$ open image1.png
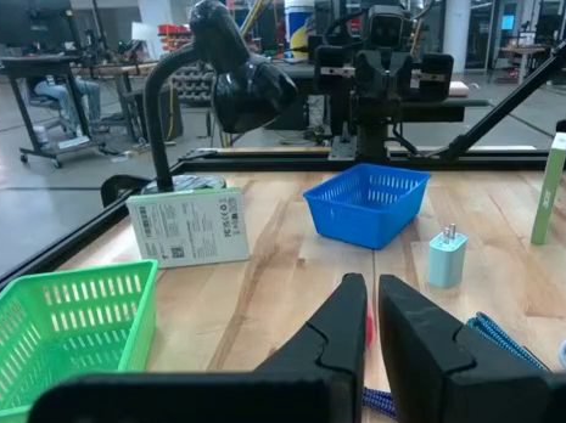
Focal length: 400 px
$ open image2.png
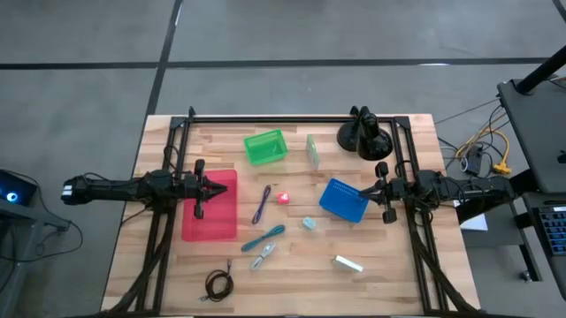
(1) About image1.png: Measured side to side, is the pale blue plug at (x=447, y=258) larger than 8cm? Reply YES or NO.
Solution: NO.
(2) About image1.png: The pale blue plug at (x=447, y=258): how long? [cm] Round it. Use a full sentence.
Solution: Tip to tip, the pale blue plug at (x=447, y=258) measures about 7cm.
